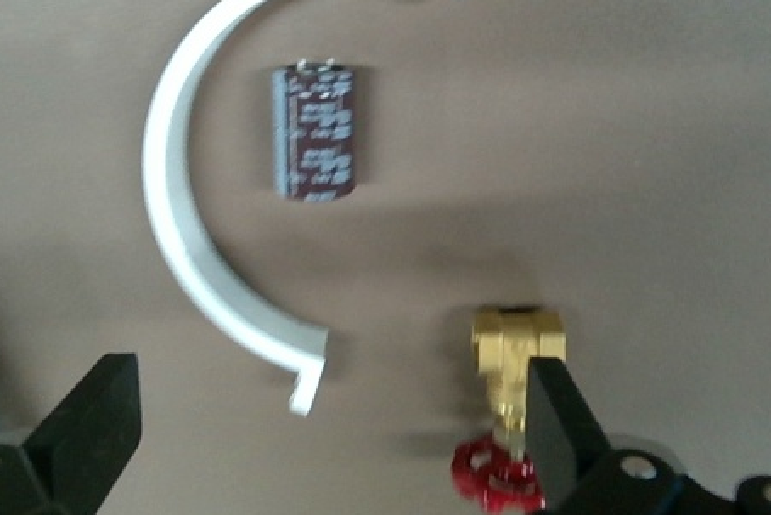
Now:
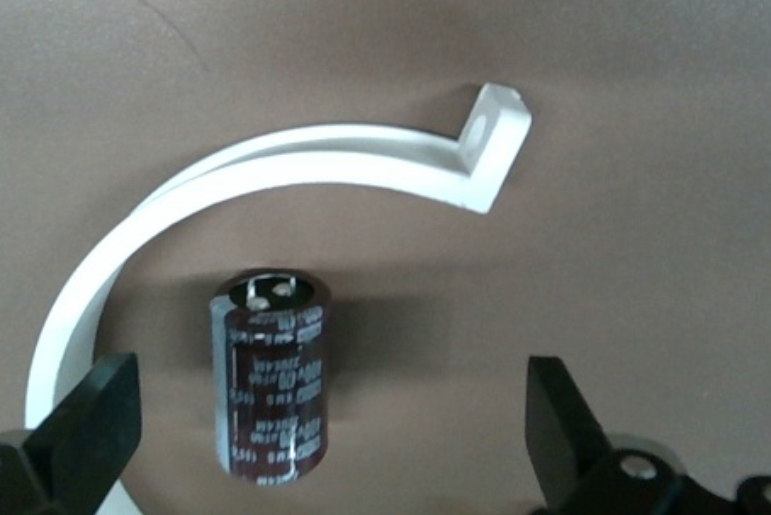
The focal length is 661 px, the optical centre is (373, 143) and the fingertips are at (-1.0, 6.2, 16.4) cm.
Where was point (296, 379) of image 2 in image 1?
[332, 120]
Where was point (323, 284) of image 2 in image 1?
[352, 67]
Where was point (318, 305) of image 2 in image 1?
[348, 70]
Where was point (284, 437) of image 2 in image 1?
[324, 164]
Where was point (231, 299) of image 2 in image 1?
[287, 69]
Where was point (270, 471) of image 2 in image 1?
[315, 189]
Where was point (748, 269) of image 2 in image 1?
[667, 62]
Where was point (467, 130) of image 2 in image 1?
out of view
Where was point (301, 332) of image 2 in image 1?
[335, 85]
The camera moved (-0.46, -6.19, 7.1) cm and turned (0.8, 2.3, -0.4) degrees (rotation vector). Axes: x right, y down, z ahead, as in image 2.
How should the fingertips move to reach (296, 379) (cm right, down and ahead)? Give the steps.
In image 1: (332, 120)
Lens distortion: small
Corrected for the turn = (332, 120) rotated by (-0.8, -2.3, 0.4) degrees = (305, 129)
Parallax in y = 129 - 379 = -250 px
Pixels from centre = 129 - 143 = -14 px
Depth = (focal length * move down - pixels from centre * move ahead) / parallax = (661 * (-6.19) - (-14) * 7.1) / (-250) = (-4091.59 - (-99.4)) / (-250) = -3992.19 / (-250) = 16.0 cm
Right of the camera = (x - centre x) * depth / focal length = (296 - 373) * 16.0 / 661 = -1.9 cm
Down from the camera = (y - centre y) * depth / focal length = (379 - 143) * 16.0 / 661 = 5.7 cm
Offset = (right, down, depth) - fingertips = (-1.9, 5.7, 16.0) - (-1.0, 6.2, 16.4) = (-0.9, -0.5, -0.4) cm
Between the fingers? yes
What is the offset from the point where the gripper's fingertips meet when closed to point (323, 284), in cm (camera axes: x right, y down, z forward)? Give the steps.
In image 1: (352, 67)
Lens distortion: small
Corrected for the turn = (352, 67) rotated by (-0.8, -2.3, 0.4) degrees = (326, 76)
Parallax in y = 76 - 284 = -208 px
Pixels from centre = 76 - 143 = -67 px
Depth = (focal length * move down - pixels from centre * move ahead) / parallax = (661 * (-6.19) - (-67) * 7.1) / (-208) = (-4091.59 - (-475.7)) / (-208) = -3615.89 / (-208) = 17.4 cm
Right of the camera = (x - centre x) * depth / focal length = (323 - 373) * 17.4 / 661 = -1.3 cm
Down from the camera = (y - centre y) * depth / focal length = (284 - 143) * 17.4 / 661 = 3.7 cm
Offset = (right, down, depth) - fingertips = (-1.3, 3.7, 17.4) - (-1.0, 6.2, 16.4) = (-0.3, -2.5, 1.0) cm
Between the fingers? no
